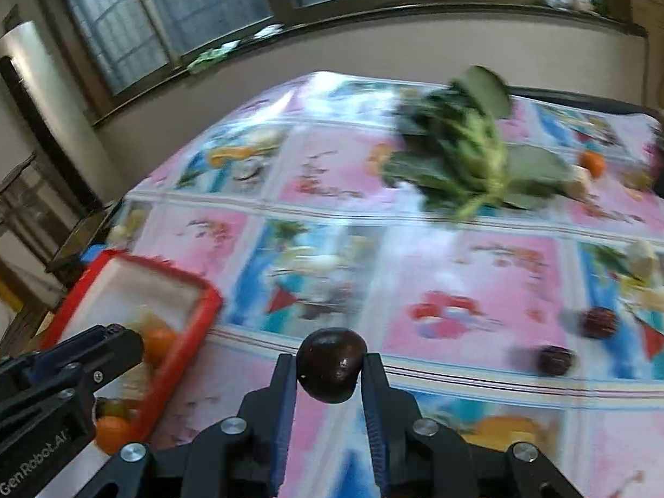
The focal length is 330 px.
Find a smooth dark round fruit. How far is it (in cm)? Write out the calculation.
Pixel: (329, 360)
Opposite edges: (316, 399), (339, 328)
Apparent span = sqrt((339 - 316)^2 + (399 - 328)^2) = 75 px
True span ≈ 2.6 cm
Depth = focal length * true span / apparent span = 330 * 2.6 / 75 = 11.4 cm
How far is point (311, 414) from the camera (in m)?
0.188
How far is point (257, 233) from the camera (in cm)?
30.9
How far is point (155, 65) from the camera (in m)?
1.279
